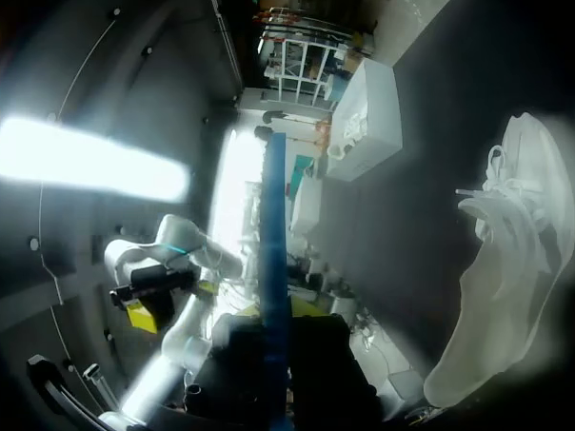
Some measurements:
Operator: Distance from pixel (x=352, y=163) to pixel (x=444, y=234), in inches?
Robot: 15.0 inches
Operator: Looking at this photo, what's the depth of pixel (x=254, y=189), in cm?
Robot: 180.9 centimeters
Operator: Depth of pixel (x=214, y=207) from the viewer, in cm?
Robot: 462.9 centimeters
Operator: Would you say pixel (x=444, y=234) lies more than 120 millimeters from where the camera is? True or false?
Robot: True
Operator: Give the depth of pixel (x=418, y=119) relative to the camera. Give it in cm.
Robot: 33.3 centimeters
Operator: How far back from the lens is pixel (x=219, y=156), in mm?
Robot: 4721 millimeters
